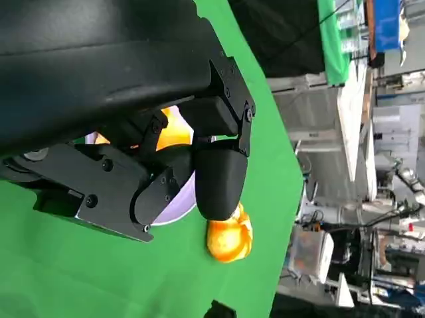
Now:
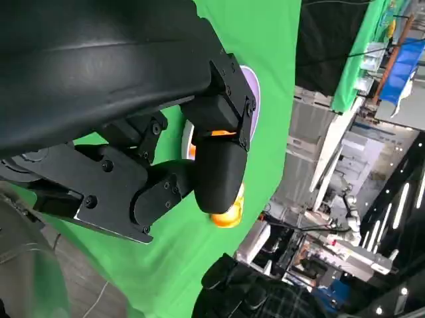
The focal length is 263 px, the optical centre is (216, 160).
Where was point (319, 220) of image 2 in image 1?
[381, 208]
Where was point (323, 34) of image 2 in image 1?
[283, 13]
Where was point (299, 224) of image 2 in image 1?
[362, 220]
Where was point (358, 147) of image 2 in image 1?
[392, 119]
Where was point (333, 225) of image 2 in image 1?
[402, 208]
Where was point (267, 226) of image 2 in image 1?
[327, 235]
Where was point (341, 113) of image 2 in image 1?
[343, 84]
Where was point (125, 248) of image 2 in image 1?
out of view
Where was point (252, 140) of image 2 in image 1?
hidden
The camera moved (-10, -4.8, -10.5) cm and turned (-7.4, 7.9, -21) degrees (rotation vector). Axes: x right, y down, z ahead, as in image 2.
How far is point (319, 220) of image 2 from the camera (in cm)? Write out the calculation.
Match in image 1: (381, 208)
Lens distortion: small
With the camera's turn undone = (381, 208) rotated by (7.4, -7.9, 21) degrees = (312, 217)
Disparity in x = 312 - 319 = -7 px, too small to triangulate
Estimated depth ≈ 289.6 cm
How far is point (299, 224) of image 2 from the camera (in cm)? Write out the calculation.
Match in image 1: (362, 220)
Lens distortion: small
With the camera's turn undone = (362, 220) rotated by (7.4, -7.9, 21) degrees = (293, 221)
Disparity in x = 293 - 299 = -6 px, too small to triangulate
Estimated depth ≈ 294.2 cm
